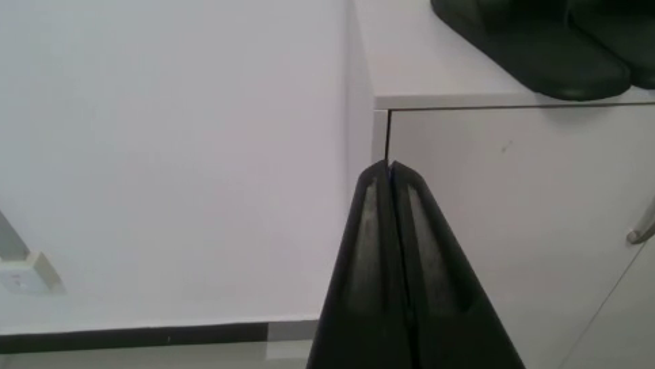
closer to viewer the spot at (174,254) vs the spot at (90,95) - the spot at (90,95)
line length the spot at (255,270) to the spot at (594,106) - 54.4 cm
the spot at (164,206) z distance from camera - 59.6 cm
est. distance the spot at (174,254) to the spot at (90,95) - 25.6 cm
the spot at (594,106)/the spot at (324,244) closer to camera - the spot at (594,106)
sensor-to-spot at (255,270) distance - 68.2 cm
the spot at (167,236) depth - 63.1 cm
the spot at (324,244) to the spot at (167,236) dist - 22.1 cm
